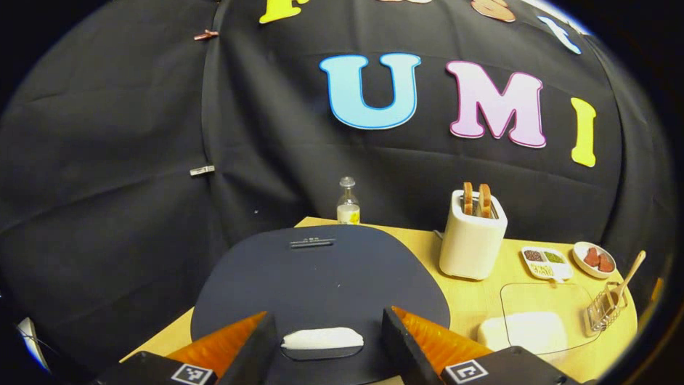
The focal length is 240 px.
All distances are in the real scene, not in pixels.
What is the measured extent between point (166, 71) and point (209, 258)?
899 mm

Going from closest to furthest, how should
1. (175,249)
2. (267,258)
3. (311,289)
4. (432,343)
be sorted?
(432,343) → (311,289) → (267,258) → (175,249)

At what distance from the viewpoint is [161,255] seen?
0.607 metres

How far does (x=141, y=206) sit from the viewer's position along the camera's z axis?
21.62 inches

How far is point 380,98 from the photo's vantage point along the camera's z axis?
0.673 metres

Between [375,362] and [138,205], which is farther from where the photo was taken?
[138,205]

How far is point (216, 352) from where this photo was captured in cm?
7.0

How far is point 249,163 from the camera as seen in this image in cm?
83.4

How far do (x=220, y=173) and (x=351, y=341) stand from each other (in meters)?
0.896

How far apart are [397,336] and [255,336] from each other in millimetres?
78

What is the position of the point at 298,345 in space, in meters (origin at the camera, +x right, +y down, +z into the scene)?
(-0.027, 0.112, 0.118)

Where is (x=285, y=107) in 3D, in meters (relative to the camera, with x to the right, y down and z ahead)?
(-0.196, -0.350, 0.760)

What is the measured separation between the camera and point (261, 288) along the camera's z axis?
0.175m

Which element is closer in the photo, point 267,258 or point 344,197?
point 267,258

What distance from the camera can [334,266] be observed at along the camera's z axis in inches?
8.14

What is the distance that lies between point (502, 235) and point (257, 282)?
1.488 feet

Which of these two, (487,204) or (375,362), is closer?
(375,362)

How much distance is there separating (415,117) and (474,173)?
0.269 metres

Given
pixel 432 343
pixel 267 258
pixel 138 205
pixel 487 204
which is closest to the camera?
pixel 432 343

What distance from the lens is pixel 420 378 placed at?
0.195ft

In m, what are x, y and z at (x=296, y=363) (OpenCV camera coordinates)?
(-0.027, 0.121, 0.106)

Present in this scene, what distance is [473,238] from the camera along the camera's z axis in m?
0.404

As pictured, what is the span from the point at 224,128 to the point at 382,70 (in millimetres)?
643
